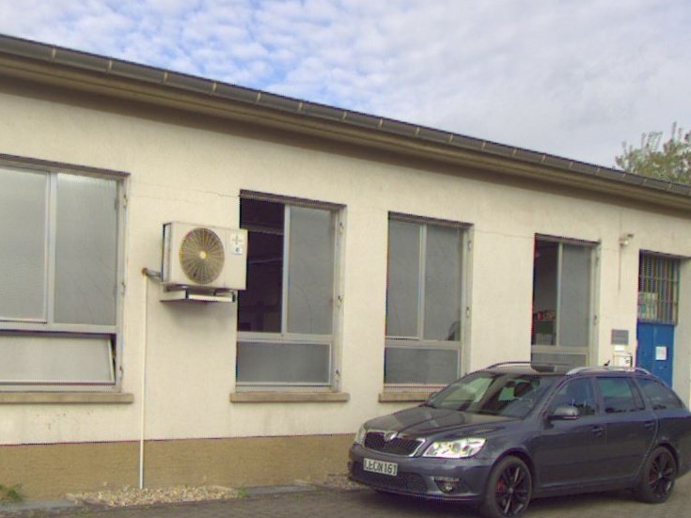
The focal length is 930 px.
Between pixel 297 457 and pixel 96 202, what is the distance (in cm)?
385

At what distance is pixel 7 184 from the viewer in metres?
8.96

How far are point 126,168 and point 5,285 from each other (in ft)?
5.86

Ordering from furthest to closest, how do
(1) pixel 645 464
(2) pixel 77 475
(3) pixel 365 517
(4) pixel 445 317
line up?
(4) pixel 445 317 → (1) pixel 645 464 → (2) pixel 77 475 → (3) pixel 365 517

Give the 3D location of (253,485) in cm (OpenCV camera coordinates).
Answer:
(-96, 229, 956)

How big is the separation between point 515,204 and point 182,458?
644cm

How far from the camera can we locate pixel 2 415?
8584 mm

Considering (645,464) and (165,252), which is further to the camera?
(645,464)

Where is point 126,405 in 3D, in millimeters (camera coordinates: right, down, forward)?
(-2320, 1473, 9531)

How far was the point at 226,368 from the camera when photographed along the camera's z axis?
10.4 metres

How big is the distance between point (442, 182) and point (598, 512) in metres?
5.05

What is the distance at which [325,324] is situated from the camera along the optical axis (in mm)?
11689

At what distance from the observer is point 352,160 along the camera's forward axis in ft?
39.1

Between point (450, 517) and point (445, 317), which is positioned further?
point (445, 317)

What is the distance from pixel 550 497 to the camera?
10.1 m

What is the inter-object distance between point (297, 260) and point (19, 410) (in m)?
3.96

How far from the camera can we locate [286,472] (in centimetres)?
1091

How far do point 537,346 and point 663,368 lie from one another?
370cm

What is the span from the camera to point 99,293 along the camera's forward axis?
9.54 metres

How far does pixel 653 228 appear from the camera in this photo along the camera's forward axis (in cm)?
1636

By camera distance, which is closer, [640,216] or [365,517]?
[365,517]

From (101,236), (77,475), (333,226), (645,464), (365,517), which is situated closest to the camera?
(365,517)

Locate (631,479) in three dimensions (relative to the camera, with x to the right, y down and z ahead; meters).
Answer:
(3.13, 2.37, 10.73)
